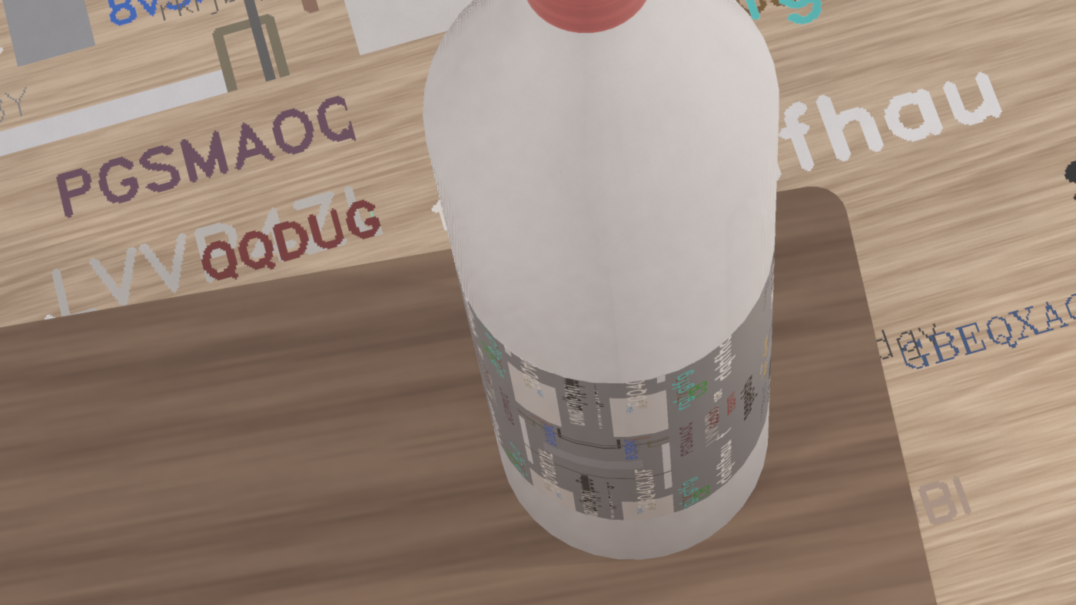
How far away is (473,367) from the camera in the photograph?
2.899 feet

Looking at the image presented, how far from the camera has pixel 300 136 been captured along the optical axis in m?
0.92

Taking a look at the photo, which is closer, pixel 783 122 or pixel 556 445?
pixel 556 445

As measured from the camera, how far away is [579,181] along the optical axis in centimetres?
62.5

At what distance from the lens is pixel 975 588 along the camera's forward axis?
843 mm

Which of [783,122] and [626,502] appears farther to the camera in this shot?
[783,122]

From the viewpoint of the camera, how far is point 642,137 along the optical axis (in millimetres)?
619

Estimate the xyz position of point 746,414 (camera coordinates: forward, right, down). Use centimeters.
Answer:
(78.5, 6.1, 3.3)

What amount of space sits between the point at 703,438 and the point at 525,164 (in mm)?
166

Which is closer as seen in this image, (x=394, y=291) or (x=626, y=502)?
(x=626, y=502)

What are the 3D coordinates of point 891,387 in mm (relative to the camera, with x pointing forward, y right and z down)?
(871, 115, 28)

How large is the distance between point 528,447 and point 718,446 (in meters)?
0.06

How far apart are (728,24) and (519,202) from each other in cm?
6.6

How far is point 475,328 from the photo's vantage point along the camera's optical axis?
2.427ft

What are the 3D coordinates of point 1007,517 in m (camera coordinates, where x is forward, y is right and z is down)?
(0.851, 0.150, 0.069)

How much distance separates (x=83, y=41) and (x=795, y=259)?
0.26 metres

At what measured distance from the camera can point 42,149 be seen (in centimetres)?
92.7

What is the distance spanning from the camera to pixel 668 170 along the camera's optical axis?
62.7cm

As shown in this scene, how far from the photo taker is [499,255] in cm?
65.5

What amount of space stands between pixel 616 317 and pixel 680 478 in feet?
0.43

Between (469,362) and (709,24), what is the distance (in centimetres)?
27.7
